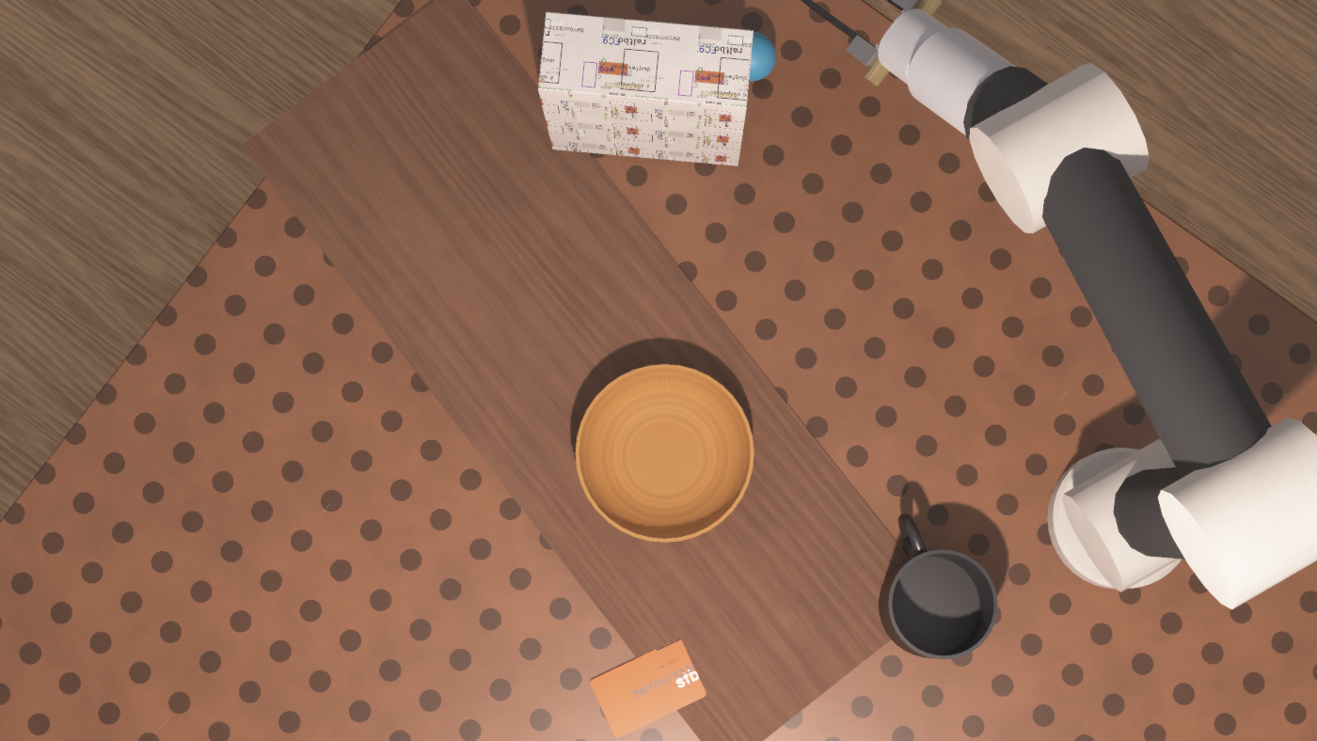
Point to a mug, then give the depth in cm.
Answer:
[936,600], 186.2 cm

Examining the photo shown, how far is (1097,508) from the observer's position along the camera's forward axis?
67.98 inches

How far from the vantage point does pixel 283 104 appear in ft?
9.12

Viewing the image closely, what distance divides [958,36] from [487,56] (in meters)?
0.45

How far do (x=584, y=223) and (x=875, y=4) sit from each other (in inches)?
39.63

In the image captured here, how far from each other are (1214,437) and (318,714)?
2.681ft

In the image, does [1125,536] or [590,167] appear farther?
[590,167]

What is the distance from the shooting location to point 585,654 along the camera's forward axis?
1.86 meters

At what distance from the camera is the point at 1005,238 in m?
1.91

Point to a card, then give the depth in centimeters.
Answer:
(648, 687), 185.8 centimeters

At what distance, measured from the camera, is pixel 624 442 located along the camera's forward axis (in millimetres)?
1879

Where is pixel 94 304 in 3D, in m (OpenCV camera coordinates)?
(-0.712, -0.084, 2.750)

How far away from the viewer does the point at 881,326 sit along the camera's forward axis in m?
1.90

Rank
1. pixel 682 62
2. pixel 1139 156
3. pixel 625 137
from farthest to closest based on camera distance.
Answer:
pixel 625 137 > pixel 682 62 > pixel 1139 156

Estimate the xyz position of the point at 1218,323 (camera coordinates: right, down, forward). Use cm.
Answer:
(48.8, -4.1, 189.6)

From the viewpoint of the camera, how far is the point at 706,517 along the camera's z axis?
1.85 metres

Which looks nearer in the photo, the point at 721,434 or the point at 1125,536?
the point at 1125,536

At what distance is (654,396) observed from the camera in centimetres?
187.6

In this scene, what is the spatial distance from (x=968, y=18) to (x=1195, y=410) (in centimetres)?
140.8
